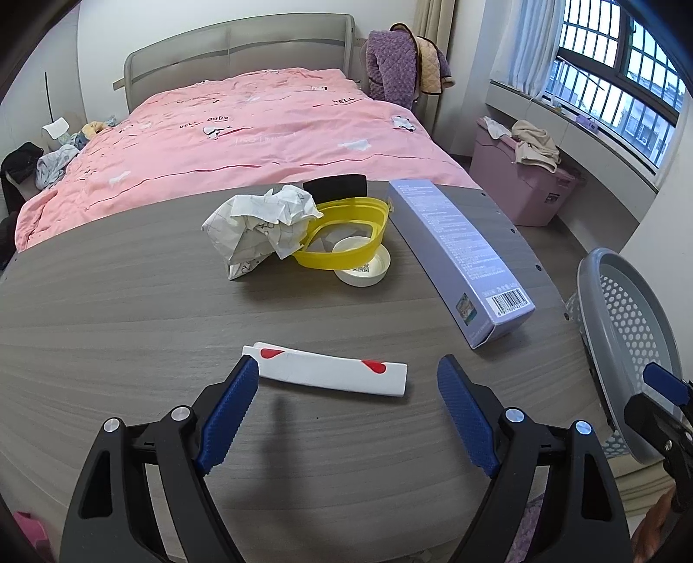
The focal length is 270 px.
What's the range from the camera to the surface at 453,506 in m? 0.097
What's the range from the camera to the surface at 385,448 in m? 0.118
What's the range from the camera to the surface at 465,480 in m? 0.106
